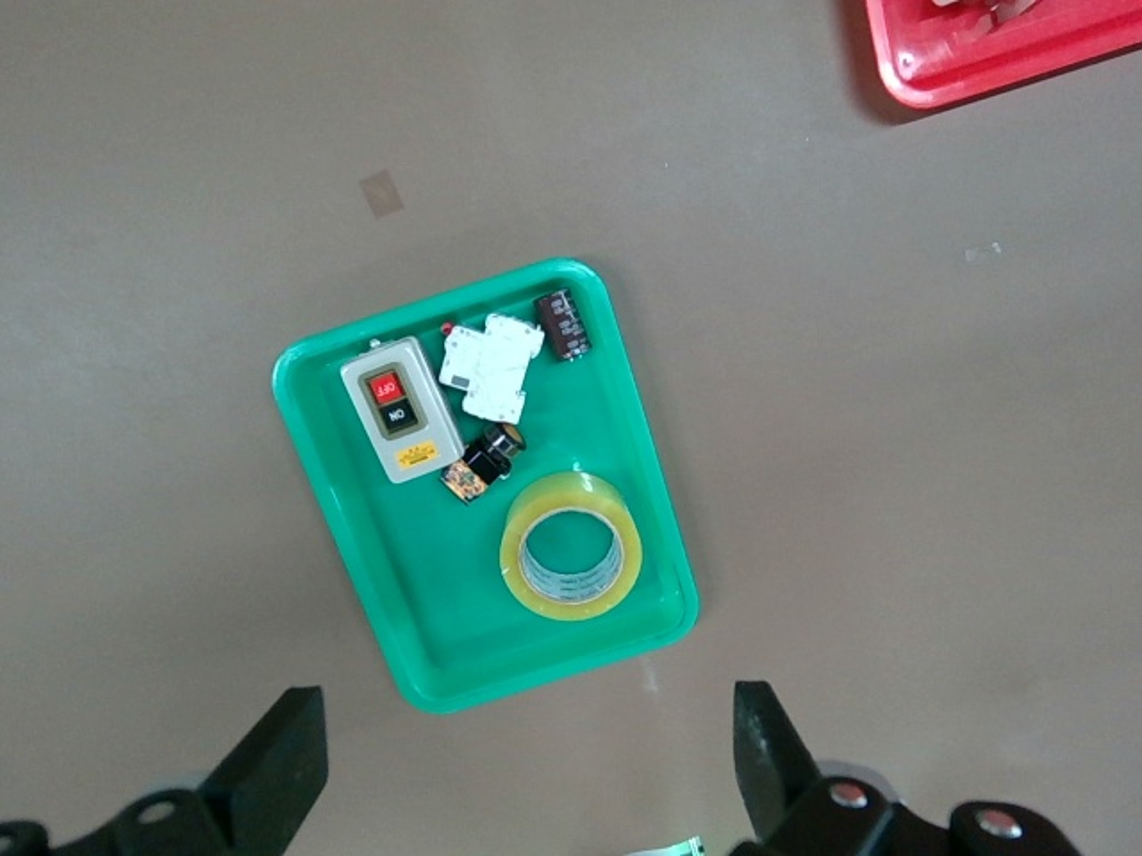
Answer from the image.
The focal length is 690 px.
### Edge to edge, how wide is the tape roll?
about 108 mm

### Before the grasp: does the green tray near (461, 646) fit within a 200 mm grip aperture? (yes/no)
no

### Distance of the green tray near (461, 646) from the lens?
about 605 mm

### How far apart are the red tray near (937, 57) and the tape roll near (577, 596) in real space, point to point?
about 499 mm

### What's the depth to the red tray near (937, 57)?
about 519 mm

